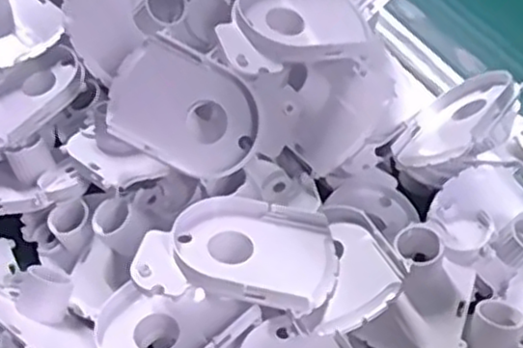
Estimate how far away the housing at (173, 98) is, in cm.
42.3
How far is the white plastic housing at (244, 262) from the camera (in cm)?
37.6
